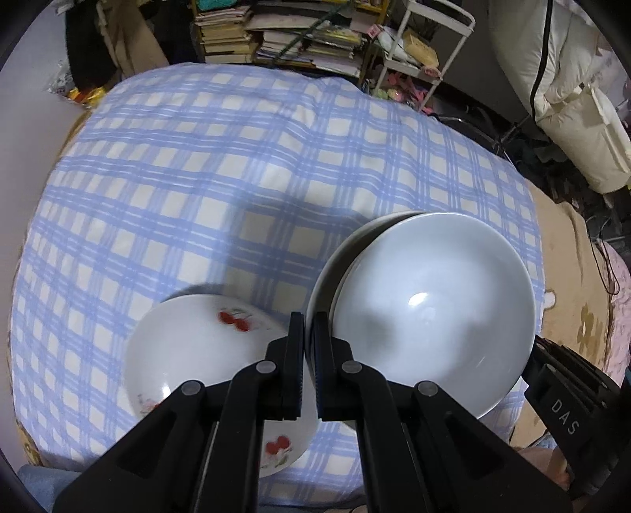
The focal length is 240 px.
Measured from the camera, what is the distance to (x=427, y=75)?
1.770 feet

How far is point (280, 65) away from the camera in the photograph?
775mm

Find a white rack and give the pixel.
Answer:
[417, 43]

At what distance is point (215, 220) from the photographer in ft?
0.746

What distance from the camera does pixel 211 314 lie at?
19.3 centimetres

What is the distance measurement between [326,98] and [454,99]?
114.3 cm

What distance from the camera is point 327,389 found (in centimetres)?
7.0

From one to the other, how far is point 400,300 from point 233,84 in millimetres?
358

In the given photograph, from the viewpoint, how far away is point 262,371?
0.074 metres

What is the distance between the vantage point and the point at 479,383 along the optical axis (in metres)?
0.109

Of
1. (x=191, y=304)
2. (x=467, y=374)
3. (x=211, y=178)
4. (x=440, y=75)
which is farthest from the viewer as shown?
(x=440, y=75)

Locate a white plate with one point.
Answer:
(327,272)

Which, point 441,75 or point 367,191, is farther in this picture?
point 441,75

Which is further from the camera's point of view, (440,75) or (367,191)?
(440,75)

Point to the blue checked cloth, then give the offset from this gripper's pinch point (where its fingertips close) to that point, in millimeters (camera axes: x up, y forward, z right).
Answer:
(221, 157), offset (146, 114, -102)

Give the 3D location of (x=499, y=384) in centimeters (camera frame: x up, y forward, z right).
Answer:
(-7.8, 9.9, 11.3)

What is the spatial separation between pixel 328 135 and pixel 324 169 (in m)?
0.054

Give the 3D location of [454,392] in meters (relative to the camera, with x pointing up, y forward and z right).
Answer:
(-0.085, 0.116, 0.089)

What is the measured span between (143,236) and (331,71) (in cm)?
92.6

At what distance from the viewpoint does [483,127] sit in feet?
2.695

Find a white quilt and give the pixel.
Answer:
(571, 98)
